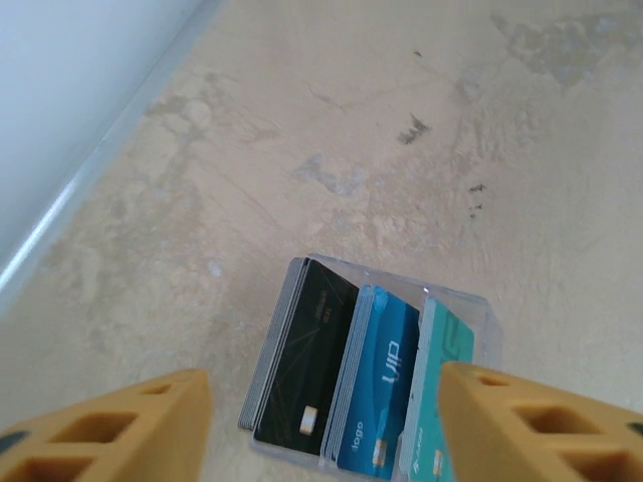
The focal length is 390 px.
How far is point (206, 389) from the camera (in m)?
0.094
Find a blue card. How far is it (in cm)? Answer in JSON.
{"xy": [374, 429], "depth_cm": 18.7}
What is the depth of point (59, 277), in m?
0.317
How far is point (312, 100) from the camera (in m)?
0.368
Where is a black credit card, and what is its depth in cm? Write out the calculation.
Location: (293, 419)
Edges: (285, 447), (328, 268)
Apparent span = sqrt((328 - 285)^2 + (447 - 268)^2) = 184 px
Physical span: about 8.9 cm
Distance from the camera = focal length * physical span / apparent span = 390 * 8.9 / 184 = 18.9 cm
